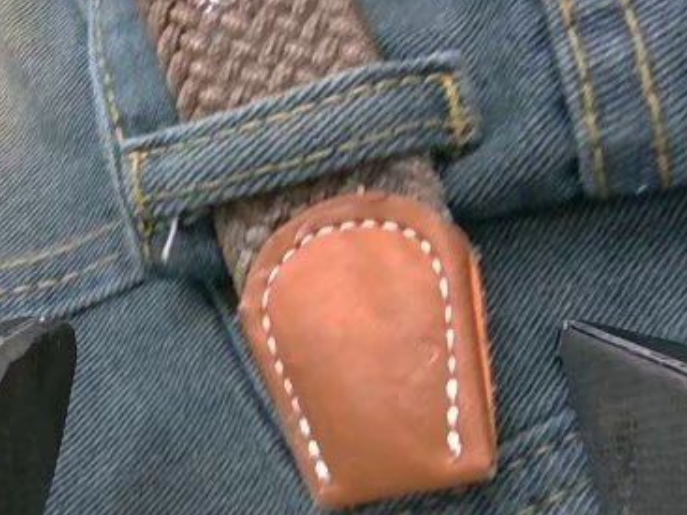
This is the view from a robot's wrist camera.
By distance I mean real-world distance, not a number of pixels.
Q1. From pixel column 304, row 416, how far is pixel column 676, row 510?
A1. approx. 4.2 centimetres

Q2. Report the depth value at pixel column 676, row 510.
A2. approx. 7.7 centimetres

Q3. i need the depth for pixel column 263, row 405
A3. approx. 10.0 centimetres

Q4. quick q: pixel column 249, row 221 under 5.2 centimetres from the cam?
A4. nope

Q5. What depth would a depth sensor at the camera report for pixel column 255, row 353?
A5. approx. 9.9 centimetres

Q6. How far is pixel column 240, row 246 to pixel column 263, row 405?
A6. approx. 2.3 centimetres

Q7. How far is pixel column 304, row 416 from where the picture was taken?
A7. approx. 9.1 centimetres

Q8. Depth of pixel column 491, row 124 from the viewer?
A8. approx. 9.6 centimetres

